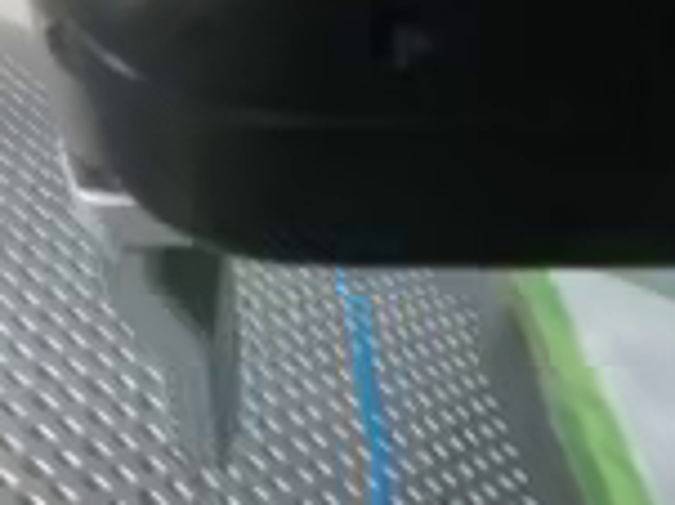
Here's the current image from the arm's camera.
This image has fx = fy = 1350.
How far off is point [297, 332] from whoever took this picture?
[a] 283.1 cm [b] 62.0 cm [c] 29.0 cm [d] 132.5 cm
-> [b] 62.0 cm
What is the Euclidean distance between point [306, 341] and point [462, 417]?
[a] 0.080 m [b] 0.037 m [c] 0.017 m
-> [a] 0.080 m
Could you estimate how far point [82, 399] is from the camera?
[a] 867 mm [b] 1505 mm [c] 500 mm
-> [c] 500 mm
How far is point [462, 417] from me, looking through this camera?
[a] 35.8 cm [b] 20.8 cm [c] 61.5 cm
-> [c] 61.5 cm
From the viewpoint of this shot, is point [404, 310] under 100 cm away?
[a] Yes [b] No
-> [a] Yes
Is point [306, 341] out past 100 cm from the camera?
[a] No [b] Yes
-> [a] No
